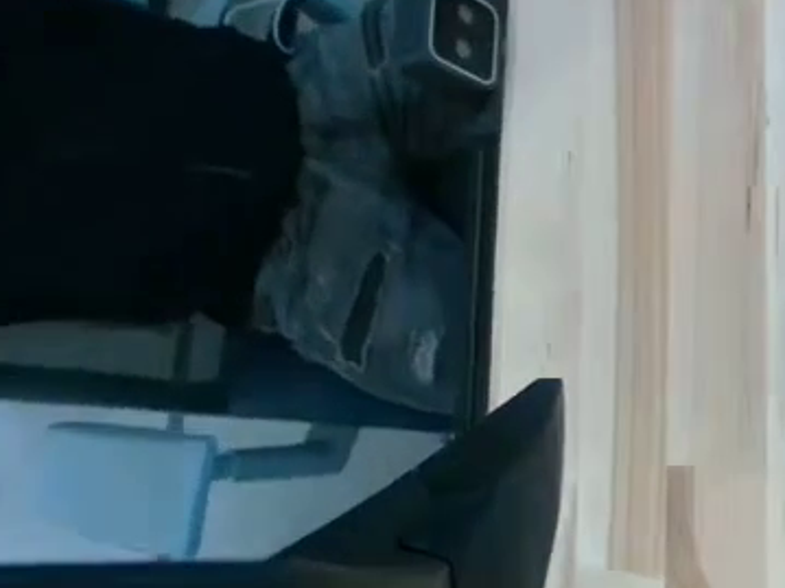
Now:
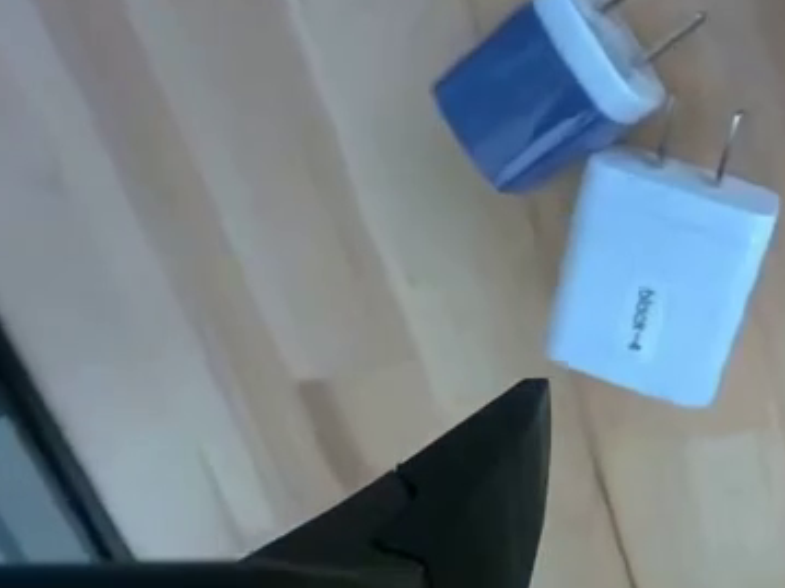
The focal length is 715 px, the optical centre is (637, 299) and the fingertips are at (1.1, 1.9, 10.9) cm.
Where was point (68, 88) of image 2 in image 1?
[612, 253]
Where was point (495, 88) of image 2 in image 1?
out of view
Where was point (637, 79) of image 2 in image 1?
out of view
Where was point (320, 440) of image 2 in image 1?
[667, 515]
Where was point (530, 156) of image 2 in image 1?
out of view
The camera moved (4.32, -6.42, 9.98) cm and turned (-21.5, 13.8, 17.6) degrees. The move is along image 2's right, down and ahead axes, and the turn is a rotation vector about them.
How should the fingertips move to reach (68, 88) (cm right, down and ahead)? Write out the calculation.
Match in image 1: (612, 253)
Lens distortion: small
Without the rotation = (612, 253) rotated by (21.5, -13.8, -17.6) degrees = (363, -1)
Parallax in x = 363 - 68 = 295 px
Pixels from centre = 363 - 637 = -274 px
Depth = (focal length × move right - pixels from centre × move ahead) / parallax = (715 × 4.32 - (-274) × 9.98) / 295 = (3088.8 - (-2734.52)) / 295 = 5823.32 / 295 = 19.7 cm
Right of the camera ≈ -15.9 cm
Down from the camera ≈ -5.9 cm
Offset = (right, down, depth) - fingertips = (-15.9, -5.9, 19.7) - (1.1, 1.9, 10.9) = (-17.0, -7.8, 8.8) cm
Between the fingers? no
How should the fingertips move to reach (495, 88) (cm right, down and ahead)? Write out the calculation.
Match in image 1: out of view, so can't triangulate
Estimated depth ≈ 13.4 cm
Right of the camera = (x - centre x) × depth / focal length = (495 - 637) × 13.4 / 715 = -2.7 cm
Down from the camera = (y - centre y) × depth / focal length = (88 - 299) × 13.4 / 715 = -4.0 cm
Offset = (right, down, depth) - fingertips = (-2.7, -4.0, 13.4) - (1.1, 1.9, 10.9) = (-3.8, -5.9, 2.5) cm
Between the fingers? no
